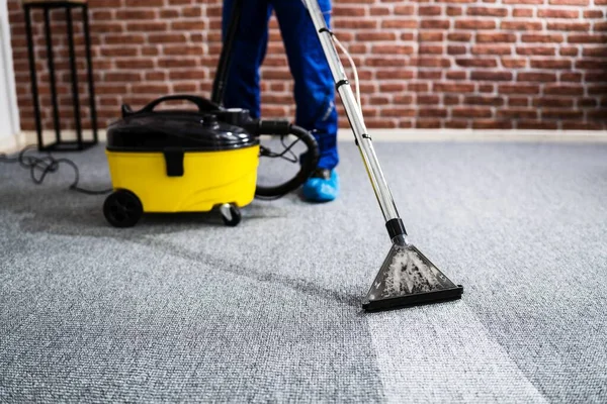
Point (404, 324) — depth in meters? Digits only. 2.06
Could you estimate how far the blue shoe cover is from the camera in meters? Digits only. 2.94
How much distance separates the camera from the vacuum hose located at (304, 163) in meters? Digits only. 2.77
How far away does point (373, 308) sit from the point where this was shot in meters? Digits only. 2.11
